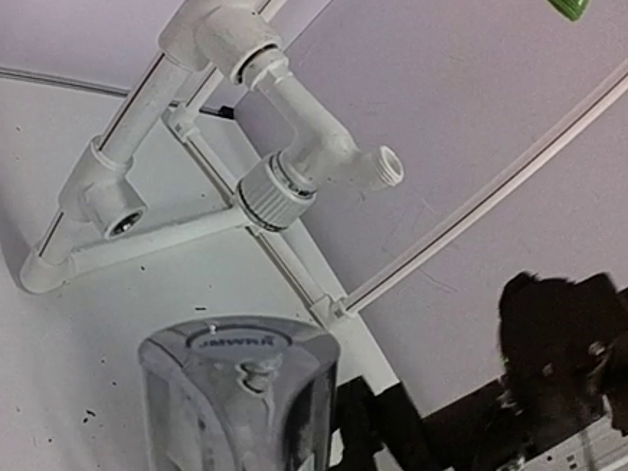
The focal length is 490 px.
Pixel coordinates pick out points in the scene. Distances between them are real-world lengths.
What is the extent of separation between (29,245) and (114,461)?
218 millimetres

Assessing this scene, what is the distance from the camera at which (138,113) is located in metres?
0.281

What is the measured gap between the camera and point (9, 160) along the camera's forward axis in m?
0.452

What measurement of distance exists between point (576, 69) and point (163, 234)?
61.2 cm

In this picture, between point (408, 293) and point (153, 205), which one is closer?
point (153, 205)

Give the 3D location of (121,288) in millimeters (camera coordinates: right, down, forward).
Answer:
(-193, 54, 467)

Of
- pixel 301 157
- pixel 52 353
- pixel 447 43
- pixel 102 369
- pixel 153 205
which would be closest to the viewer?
pixel 301 157

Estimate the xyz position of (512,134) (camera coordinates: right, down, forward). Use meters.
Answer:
(0.297, -0.148, 0.683)

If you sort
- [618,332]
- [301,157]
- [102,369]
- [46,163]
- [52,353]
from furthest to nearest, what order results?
[46,163] > [102,369] > [52,353] > [301,157] > [618,332]

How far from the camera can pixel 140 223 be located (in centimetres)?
54.7

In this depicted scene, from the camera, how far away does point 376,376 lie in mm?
706

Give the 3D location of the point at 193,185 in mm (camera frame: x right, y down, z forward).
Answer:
(-170, -72, 678)

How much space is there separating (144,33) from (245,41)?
1.706 ft

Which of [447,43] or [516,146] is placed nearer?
[516,146]

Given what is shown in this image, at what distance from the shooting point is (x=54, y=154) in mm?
510

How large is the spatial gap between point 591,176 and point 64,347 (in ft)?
2.245

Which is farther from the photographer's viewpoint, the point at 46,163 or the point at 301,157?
the point at 46,163

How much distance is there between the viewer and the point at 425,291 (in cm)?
76.2

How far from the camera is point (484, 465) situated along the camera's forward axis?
0.244 m

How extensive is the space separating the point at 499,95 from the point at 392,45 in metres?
0.204

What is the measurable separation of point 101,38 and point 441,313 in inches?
25.91

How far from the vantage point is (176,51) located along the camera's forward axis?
25.2cm

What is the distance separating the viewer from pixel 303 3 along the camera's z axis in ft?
2.671
